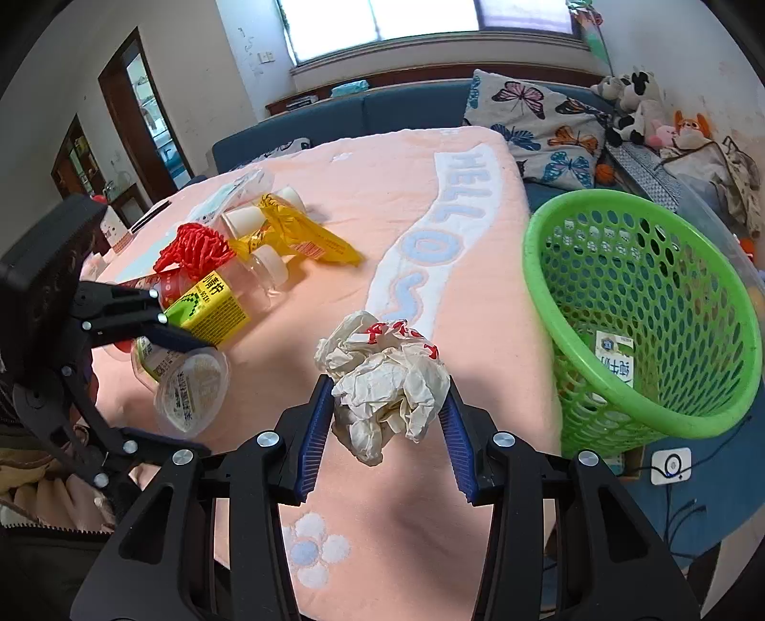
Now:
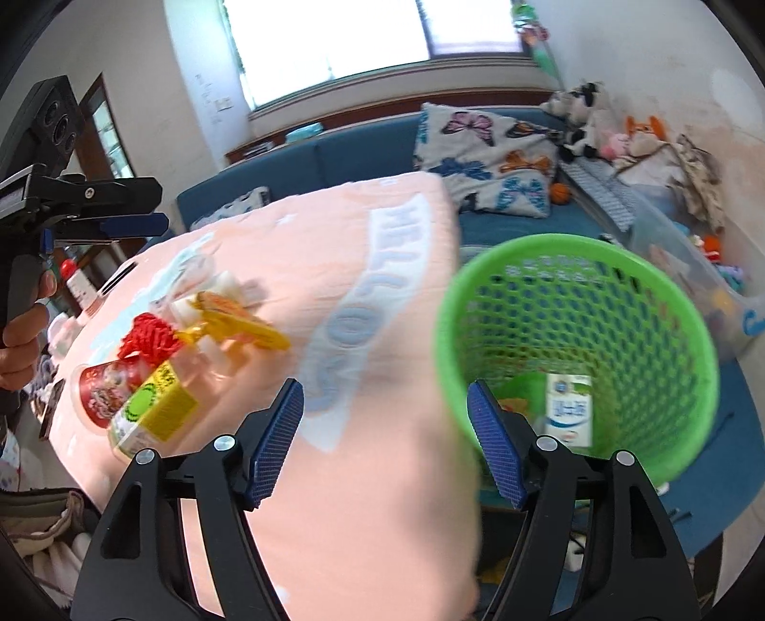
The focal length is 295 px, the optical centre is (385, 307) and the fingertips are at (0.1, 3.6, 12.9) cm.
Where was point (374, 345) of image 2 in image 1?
[456, 264]
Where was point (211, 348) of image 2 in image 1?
[269, 258]
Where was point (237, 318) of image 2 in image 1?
[309, 222]
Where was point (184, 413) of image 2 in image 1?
[230, 326]
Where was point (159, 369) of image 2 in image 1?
[205, 279]
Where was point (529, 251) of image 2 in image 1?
[600, 204]
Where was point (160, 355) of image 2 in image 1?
[206, 266]
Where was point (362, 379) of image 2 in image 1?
[446, 295]
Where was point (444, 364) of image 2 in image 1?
[537, 283]
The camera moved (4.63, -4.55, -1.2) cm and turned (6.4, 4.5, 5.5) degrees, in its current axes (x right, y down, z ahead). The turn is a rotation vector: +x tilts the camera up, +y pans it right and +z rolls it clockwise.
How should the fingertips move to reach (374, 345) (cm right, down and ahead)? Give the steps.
Same point in image 1: (456, 264)
Lens distortion: small
With the camera's turn undone = (456, 264) rotated by (-6.4, -4.5, -5.5) degrees = (429, 292)
Shift in x = 429 − 374 = 55 px
Pixels from centre = 429 − 385 = 44 px
Depth = (focal length × move right − pixels from centre × move ahead) / shift = (295 × 4.63 − 44 × (-1.2)) / 55 = (1365.85 − (-52.8)) / 55 = 1418.65 / 55 = 25.8 cm
Right of the camera = (x − centre x) × depth / focal length = (374 − 385) × 25.8 / 295 = -1.0 cm
Down from the camera = (y − centre y) × depth / focal length = (345 − 307) × 25.8 / 295 = 3.3 cm
Offset = (right, down, depth) − fingertips = (-1.0, 3.3, 25.8) − (0.1, 3.6, 12.9) = (-1.1, -0.3, 12.9) cm
Between the fingers? no
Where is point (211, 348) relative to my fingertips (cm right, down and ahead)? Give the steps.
Same point in image 1: (269, 258)
Lens distortion: too large to triangulate
Depth by eye ≈ 24.3 cm
Right of the camera ≈ -16.5 cm
Down from the camera ≈ 3.9 cm
Offset = (right, down, depth) − fingertips = (-16.5, 3.9, 24.3) − (0.1, 3.6, 12.9) = (-16.6, 0.3, 11.4) cm
Between the fingers? no
